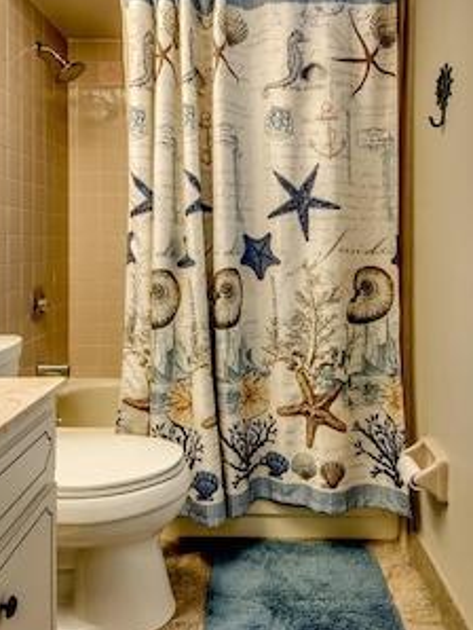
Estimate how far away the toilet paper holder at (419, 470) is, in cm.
144.1
